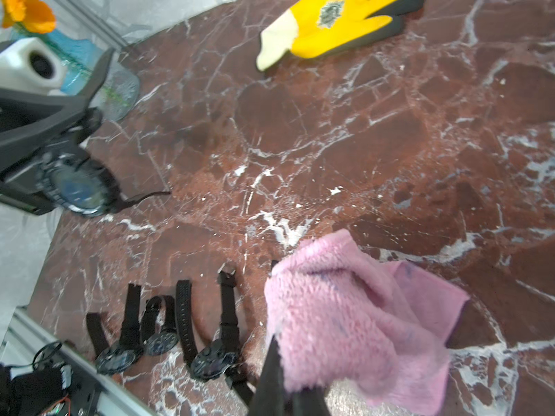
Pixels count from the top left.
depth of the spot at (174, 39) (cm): 57.8
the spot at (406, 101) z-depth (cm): 27.4
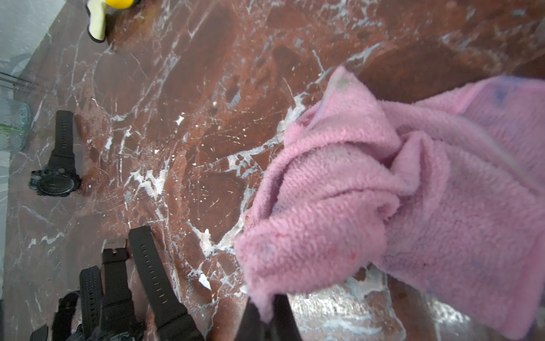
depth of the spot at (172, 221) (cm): 21.1
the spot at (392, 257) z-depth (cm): 11.1
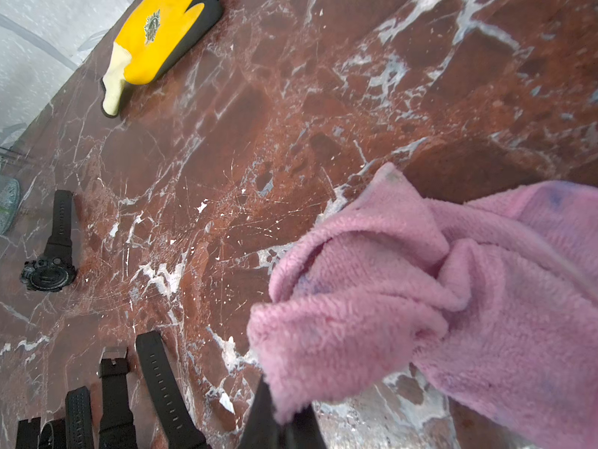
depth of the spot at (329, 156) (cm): 19.5
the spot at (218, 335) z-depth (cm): 20.9
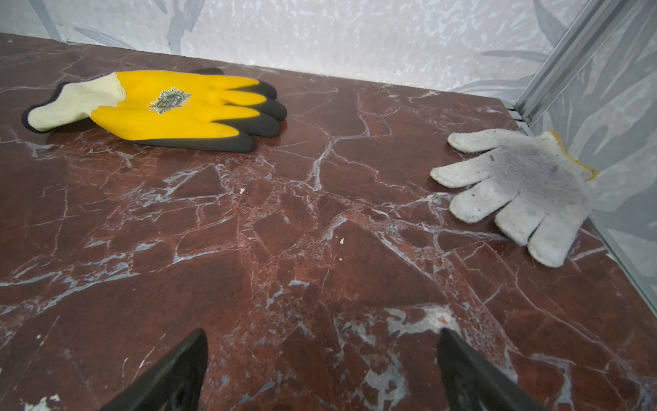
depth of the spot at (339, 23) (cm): 34.8
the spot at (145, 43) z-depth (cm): 38.5
